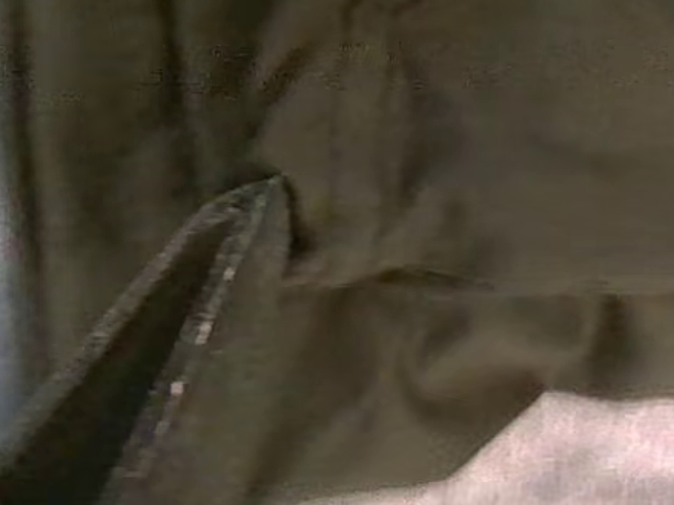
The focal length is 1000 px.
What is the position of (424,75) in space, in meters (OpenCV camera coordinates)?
(0.012, -0.024, 0.136)

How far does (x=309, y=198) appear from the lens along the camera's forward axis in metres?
0.131

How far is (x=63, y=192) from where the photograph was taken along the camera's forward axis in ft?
0.410

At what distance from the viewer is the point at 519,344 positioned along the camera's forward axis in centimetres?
15.2

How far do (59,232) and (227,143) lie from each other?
22mm

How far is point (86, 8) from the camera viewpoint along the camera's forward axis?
11.9 centimetres

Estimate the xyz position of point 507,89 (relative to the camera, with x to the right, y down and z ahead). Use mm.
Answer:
(23, -22, 135)

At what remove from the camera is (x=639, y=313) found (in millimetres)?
159

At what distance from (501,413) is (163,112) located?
0.070 meters

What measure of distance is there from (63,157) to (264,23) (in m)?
0.028

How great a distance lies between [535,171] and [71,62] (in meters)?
0.060

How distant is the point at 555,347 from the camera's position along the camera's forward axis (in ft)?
0.507

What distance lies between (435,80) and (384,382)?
1.77 inches

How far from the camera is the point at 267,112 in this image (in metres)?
0.126

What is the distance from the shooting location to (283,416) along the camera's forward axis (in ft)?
0.478

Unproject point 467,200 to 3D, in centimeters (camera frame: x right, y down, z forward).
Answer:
(1.8, -0.7, 13.7)

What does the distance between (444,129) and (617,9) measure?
2.9 centimetres

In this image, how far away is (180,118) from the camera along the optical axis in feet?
0.417
